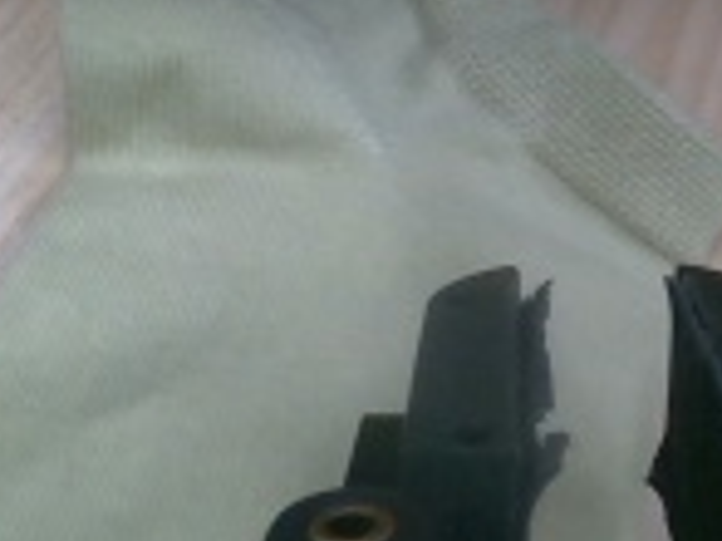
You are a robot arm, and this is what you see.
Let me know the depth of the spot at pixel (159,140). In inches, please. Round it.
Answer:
5 in
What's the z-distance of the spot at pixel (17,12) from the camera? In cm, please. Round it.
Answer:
15 cm
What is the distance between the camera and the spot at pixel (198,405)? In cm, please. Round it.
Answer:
11 cm
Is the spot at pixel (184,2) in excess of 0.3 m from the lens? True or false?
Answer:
false
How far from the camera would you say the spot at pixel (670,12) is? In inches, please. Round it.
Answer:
7 in
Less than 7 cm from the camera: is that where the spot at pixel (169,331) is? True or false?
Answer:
false
